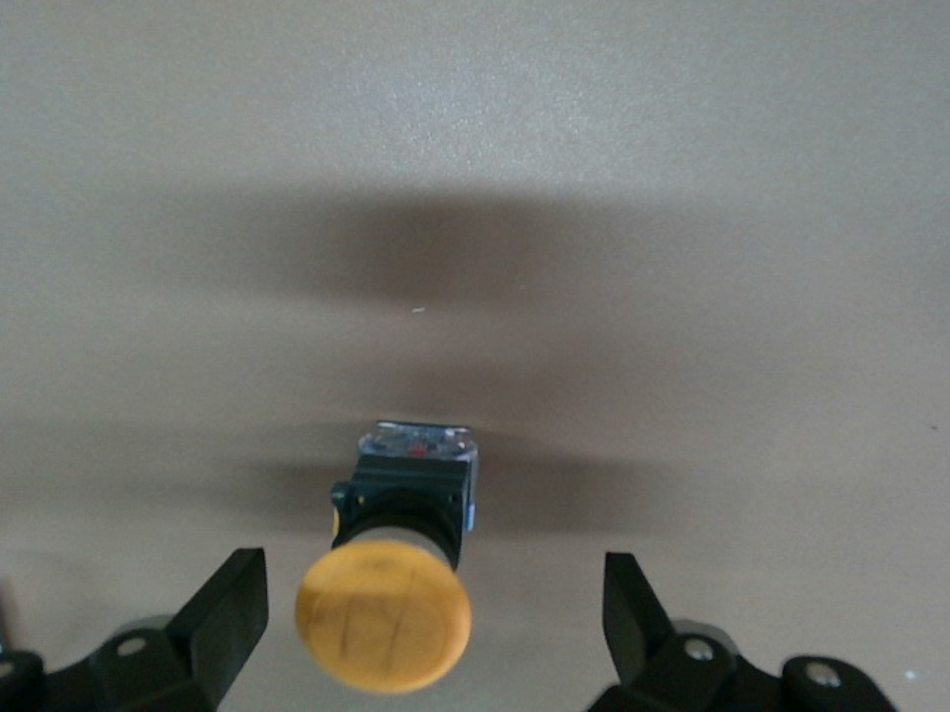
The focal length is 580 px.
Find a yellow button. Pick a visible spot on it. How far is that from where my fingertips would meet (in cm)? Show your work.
Where the fingertips would meet: pixel (440, 567), depth ~ 16.4 cm
Yellow button: pixel (383, 611), depth ~ 12.1 cm
Forward = object depth - fingertip depth = 12.1 - 16.4 = -4.3 cm
Right of the fingertips ~ -0.9 cm
Down from the fingertips ~ -0.6 cm
Total distance = sqrt(forward**2 + right**2 + down**2) = sqrt((-4.3)**2 + (-0.9)**2 + (-0.6)**2) = 4.4 cm
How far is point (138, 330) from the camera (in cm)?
18.3
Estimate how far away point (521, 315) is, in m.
0.182
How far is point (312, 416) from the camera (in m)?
0.191
